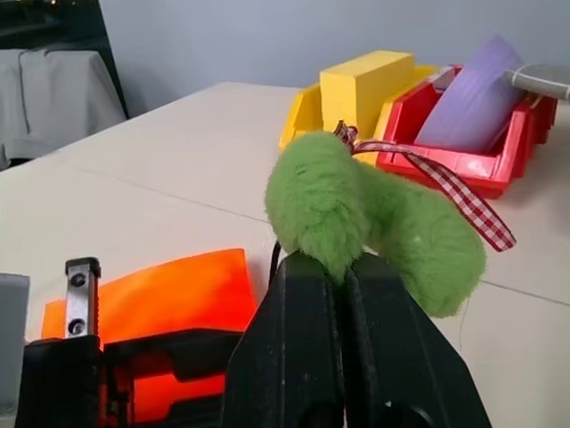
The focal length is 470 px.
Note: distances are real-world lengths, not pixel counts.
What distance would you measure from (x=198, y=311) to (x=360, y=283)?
0.808 ft

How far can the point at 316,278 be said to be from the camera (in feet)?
0.251

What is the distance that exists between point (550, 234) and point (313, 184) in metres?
0.322

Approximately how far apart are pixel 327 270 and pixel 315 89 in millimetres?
494

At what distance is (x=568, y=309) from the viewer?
0.283 m

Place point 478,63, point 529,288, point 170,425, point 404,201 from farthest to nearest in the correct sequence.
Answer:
point 478,63 → point 529,288 → point 170,425 → point 404,201

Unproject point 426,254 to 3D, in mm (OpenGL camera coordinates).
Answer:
(34, -10, -110)

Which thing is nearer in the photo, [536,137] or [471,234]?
[471,234]

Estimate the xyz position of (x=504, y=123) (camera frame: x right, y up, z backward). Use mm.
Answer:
(194, 80, -412)

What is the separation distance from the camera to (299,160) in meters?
0.103

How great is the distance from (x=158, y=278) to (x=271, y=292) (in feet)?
0.927

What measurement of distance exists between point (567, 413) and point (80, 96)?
1.181 meters

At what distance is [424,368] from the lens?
63mm

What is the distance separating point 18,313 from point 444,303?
0.368ft

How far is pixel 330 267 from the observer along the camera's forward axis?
0.275ft

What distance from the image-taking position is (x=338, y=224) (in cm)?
8.8

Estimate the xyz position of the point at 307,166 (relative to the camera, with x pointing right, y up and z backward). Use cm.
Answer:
(0.5, 1.0, -10.0)

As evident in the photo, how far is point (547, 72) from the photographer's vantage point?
35.6cm

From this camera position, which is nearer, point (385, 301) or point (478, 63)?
point (385, 301)

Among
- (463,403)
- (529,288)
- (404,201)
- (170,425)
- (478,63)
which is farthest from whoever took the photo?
(478,63)

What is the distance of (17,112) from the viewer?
1159mm

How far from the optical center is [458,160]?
39.6cm

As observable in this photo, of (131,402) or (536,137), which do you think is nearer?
(131,402)
